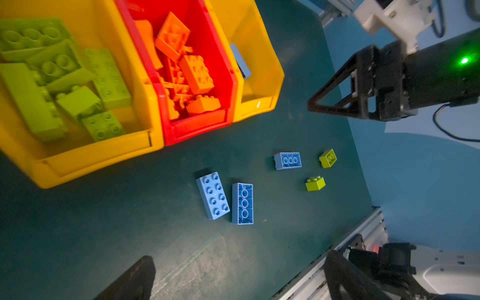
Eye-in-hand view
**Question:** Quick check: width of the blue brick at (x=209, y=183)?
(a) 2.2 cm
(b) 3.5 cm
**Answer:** (b)

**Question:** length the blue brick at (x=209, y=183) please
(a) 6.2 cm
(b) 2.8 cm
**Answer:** (a)

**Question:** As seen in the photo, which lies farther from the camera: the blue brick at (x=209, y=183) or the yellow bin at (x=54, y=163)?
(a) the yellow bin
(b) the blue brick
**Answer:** (b)

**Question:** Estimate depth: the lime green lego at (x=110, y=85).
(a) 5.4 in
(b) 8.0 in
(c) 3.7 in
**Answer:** (b)

